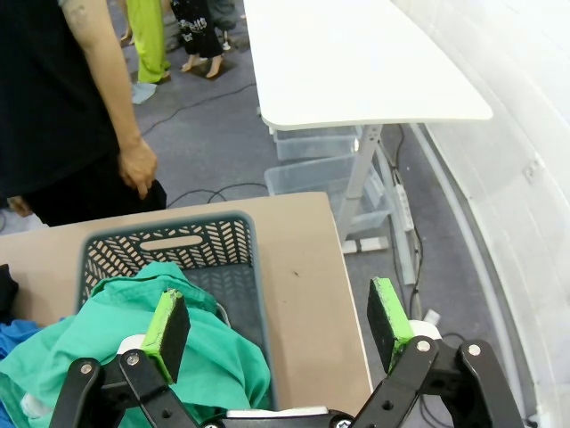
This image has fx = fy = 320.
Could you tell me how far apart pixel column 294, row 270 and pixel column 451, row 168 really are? Around 61.0 in.
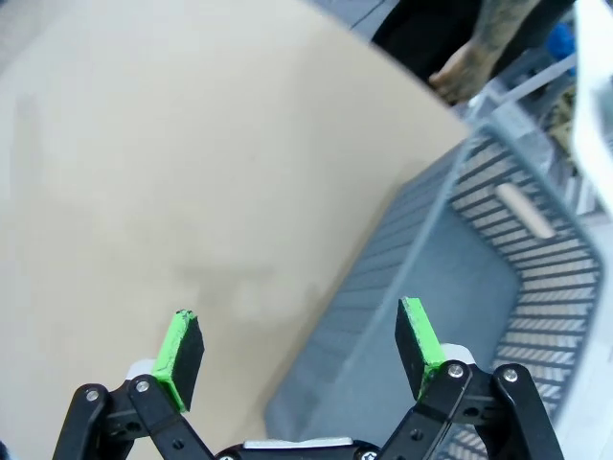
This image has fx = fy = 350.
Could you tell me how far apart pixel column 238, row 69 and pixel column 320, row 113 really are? Around 3.8 in.
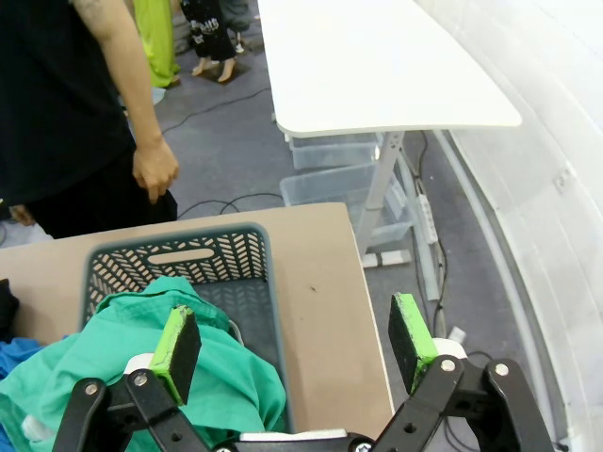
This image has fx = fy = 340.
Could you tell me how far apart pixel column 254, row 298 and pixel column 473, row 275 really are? Around 52.3 in.
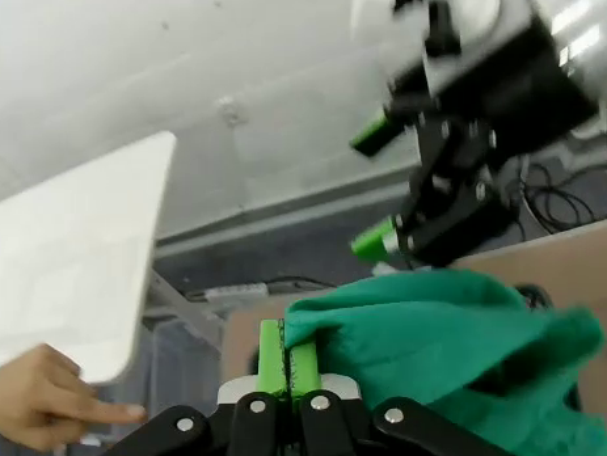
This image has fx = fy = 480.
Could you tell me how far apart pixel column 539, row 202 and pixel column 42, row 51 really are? Around 71.5 in.
